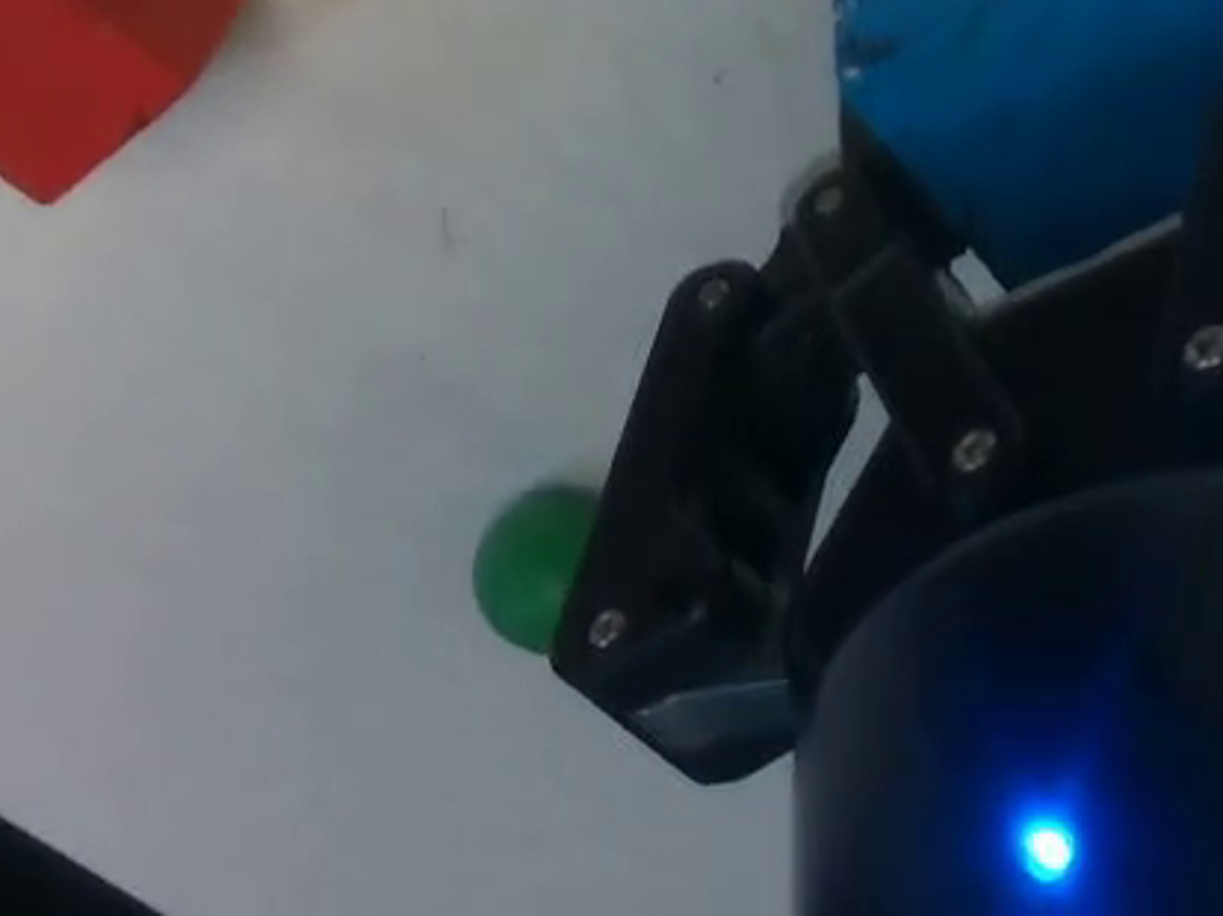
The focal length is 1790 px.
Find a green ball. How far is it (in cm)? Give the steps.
Position in the image: (533, 548)
Edges: (500, 635), (552, 487)
Size in the image = sqrt((552 - 500)^2 + (635 - 487)^2) = 157 px
Physical size: about 4.1 cm
Distance from the camera = focal length * physical size / size in the image = 1790 * 4.1 / 157 = 46.7 cm
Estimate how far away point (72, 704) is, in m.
0.573
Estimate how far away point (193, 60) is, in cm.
35.6
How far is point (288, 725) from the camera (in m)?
0.578
